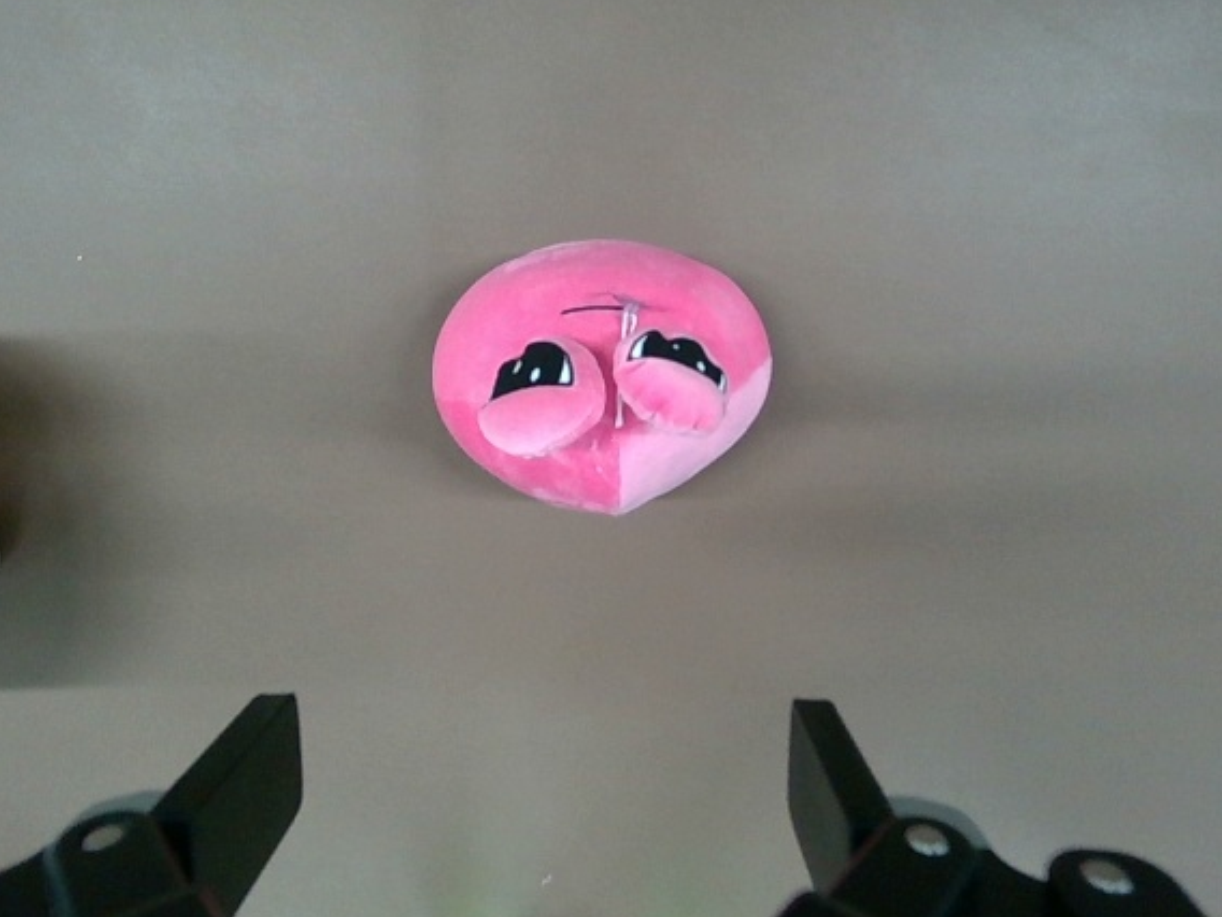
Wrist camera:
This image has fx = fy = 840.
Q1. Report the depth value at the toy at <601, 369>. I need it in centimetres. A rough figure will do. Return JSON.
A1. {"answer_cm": 41}

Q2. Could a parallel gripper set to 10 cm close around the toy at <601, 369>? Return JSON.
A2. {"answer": false}

